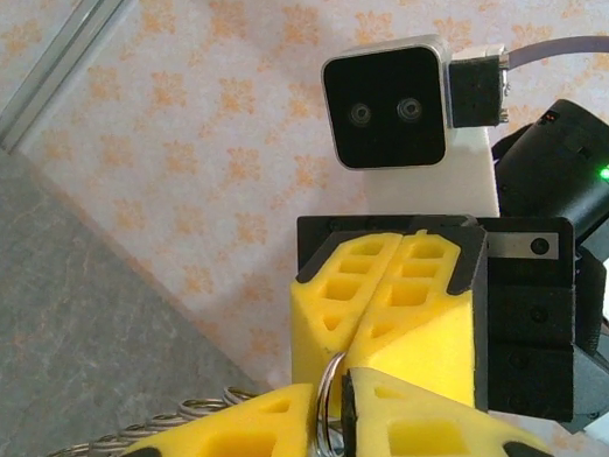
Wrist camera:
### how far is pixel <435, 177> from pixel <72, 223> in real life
60.3 centimeters.

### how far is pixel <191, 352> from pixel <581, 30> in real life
64.3 centimeters.

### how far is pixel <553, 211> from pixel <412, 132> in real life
9.6 centimeters.

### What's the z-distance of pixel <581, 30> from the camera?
51.6 centimeters.

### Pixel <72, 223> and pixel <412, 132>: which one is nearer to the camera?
Pixel <412, 132>.

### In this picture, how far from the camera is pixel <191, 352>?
64.9 centimeters.

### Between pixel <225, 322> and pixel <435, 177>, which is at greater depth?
Pixel <225, 322>.

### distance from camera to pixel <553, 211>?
20.8 centimeters.

